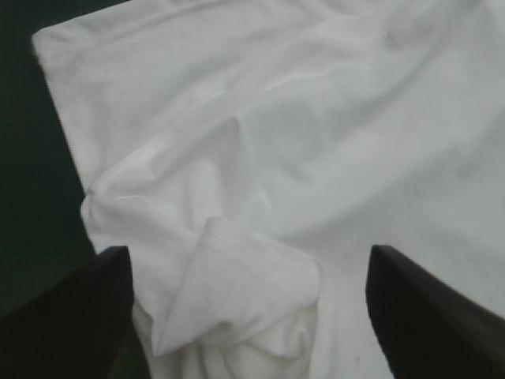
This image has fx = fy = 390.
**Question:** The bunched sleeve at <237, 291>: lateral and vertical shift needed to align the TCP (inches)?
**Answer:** 0.3 left, 2.8 down

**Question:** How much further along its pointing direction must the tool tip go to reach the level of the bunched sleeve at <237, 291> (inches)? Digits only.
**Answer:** 3.2

